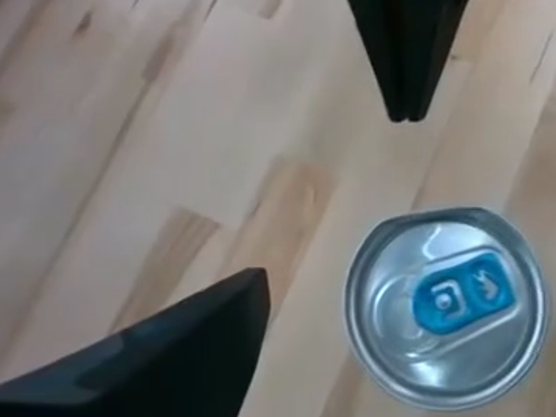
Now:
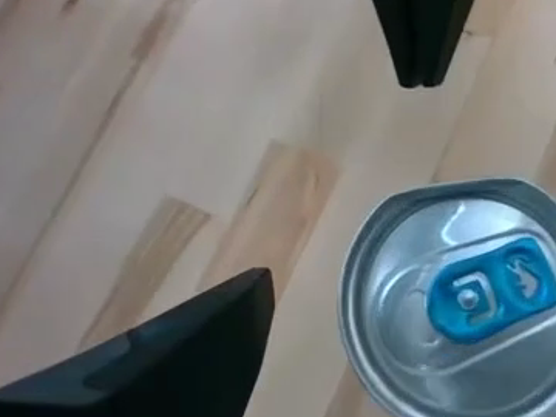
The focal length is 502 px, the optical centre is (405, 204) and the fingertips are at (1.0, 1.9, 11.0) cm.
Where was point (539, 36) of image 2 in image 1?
[515, 60]
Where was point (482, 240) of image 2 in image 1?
[454, 255]
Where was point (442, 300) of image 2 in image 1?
[423, 302]
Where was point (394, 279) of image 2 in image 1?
[386, 287]
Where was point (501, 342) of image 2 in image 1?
[468, 334]
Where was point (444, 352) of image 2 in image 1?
[425, 343]
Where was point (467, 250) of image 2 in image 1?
[442, 263]
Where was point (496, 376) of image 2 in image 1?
[465, 360]
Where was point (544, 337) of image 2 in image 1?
[502, 330]
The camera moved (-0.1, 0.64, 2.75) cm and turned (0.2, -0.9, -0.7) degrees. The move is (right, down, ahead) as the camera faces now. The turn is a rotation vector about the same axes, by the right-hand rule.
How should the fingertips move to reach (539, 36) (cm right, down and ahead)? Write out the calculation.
In image 1: (515, 60)
Lens distortion: small
Without the rotation = (515, 60) rotated by (-0.2, 0.9, 0.7) degrees = (525, 63)
Parallax in y = 63 - 36 = 27 px
Pixels from centre = 63 - 204 = -141 px
Depth = (focal length * move down - pixels from centre * move ahead) / parallax = (502 * 0.64 - (-141) * 2.75) / 27 = (321.28 - (-387.75)) / 27 = 709.03 / 27 = 26.3 cm
Right of the camera = (x - centre x) * depth / focal length = (539 - 405) * 26.3 / 502 = 7.0 cm
Down from the camera = (y - centre y) * depth / focal length = (36 - 204) * 26.3 / 502 = -8.8 cm
Offset = (right, down, depth) - fingertips = (7.0, -8.8, 26.3) - (1.0, 1.9, 11.0) = (6.0, -10.7, 15.3) cm
Between the fingers? no
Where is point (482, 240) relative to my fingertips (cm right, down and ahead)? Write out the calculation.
In image 1: (454, 255)
Lens distortion: small
Without the rotation = (454, 255) rotated by (-0.2, 0.9, 0.7) degrees = (461, 258)
Parallax in x = 461 - 482 = -21 px
Pixels from centre = 461 - 405 = 56 px
Depth = (focal length * move right - pixels from centre * move ahead) / parallax = (502 * (-0.1) - 56 * 2.75) / (-21) = (-50.2 - 154) / (-21) = -204.2 / (-21) = 9.7 cm
Right of the camera = (x - centre x) * depth / focal length = (482 - 405) * 9.7 / 502 = 1.5 cm
Down from the camera = (y - centre y) * depth / focal length = (240 - 204) * 9.7 / 502 = 0.7 cm
Offset = (right, down, depth) - fingertips = (1.5, 0.7, 9.7) - (1.0, 1.9, 11.0) = (0.5, -1.2, -1.3) cm
Between the fingers? maybe
